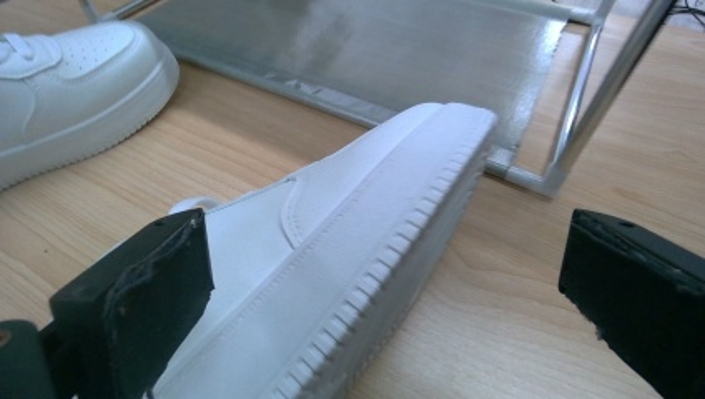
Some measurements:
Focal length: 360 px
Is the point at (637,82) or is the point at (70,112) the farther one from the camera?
The point at (637,82)

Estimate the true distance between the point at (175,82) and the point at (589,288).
33.9 centimetres

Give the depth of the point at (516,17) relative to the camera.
39.6 centimetres

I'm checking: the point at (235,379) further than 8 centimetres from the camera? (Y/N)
Y

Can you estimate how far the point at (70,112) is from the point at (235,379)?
25.8 centimetres

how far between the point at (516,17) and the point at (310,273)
39.6 centimetres

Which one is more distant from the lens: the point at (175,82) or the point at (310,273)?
The point at (175,82)

